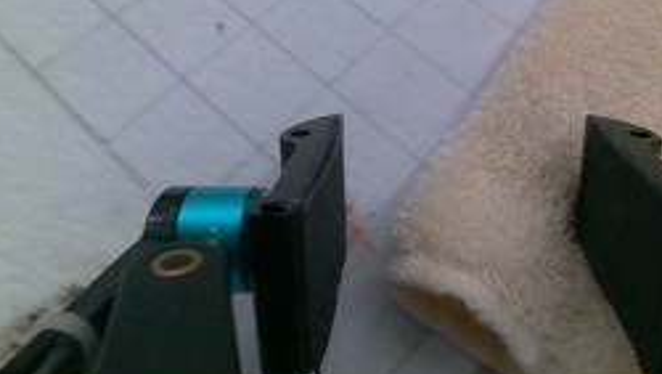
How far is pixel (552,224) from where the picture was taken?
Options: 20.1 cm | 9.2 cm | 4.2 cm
9.2 cm
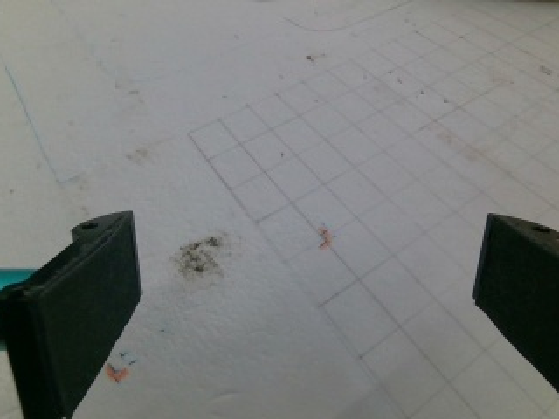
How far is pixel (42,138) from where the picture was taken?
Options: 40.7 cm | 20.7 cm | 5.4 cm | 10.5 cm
20.7 cm
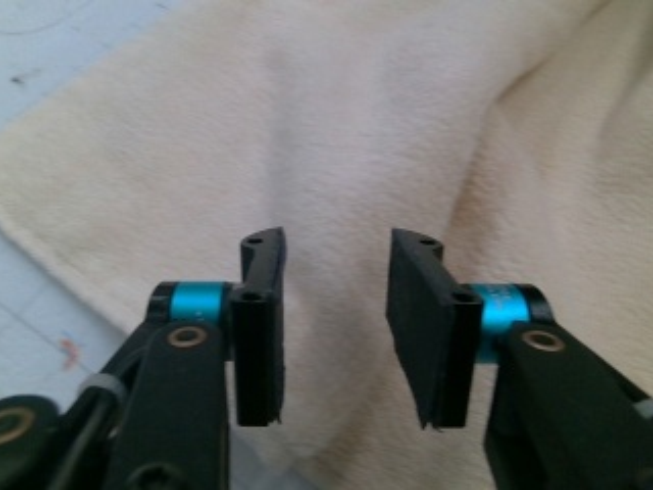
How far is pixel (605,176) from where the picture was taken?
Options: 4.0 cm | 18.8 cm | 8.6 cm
18.8 cm
